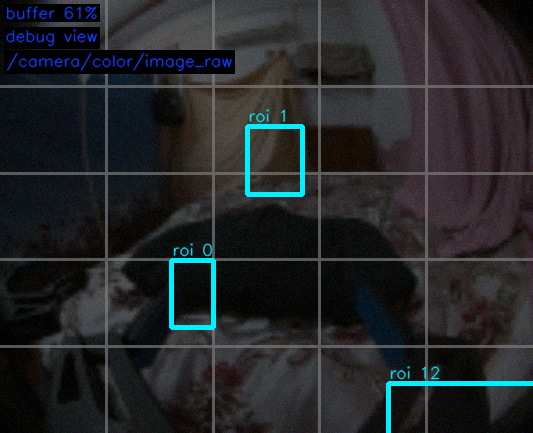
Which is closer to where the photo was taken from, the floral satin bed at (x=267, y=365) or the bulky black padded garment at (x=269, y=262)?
The floral satin bed.
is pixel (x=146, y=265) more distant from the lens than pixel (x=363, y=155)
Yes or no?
No.
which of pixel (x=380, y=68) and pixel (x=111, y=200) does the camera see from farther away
Pixel (x=380, y=68).
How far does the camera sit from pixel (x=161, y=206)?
About 1417 mm.
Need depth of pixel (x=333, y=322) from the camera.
About 274 mm.
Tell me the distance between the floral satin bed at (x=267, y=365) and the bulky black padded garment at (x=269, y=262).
About 165 mm.
